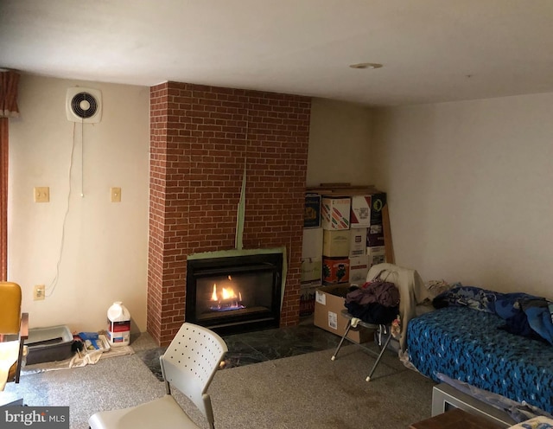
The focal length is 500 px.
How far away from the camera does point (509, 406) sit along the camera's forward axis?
2.91 m

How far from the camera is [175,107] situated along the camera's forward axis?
4.02 metres

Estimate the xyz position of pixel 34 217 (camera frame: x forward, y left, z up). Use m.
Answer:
(3.99, 1.93, -0.02)

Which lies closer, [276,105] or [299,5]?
[299,5]

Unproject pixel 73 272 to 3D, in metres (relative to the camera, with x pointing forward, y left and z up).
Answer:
(4.20, 1.70, -0.48)

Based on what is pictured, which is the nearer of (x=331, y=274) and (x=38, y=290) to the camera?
(x=38, y=290)

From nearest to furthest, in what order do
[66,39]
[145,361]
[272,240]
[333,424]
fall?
[66,39], [333,424], [145,361], [272,240]

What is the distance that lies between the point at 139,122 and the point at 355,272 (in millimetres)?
2696

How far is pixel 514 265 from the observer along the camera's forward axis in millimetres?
4176

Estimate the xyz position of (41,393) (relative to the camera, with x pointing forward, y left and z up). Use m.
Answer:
(3.35, 1.58, -1.20)

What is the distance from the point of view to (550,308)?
137 inches

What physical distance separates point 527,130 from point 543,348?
1762 millimetres

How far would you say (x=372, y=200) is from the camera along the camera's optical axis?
5.39 m

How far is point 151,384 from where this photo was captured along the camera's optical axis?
3.55 metres

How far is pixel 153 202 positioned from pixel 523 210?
10.2 ft

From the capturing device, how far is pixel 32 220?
3980 millimetres

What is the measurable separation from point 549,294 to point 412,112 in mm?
2184

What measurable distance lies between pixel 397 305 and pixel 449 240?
3.96 feet

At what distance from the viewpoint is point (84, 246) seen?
4.21 metres

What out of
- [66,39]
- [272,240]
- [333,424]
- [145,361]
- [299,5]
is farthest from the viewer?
[272,240]

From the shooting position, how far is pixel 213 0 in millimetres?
1806

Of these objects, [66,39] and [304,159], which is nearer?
[66,39]

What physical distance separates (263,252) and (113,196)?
4.64ft
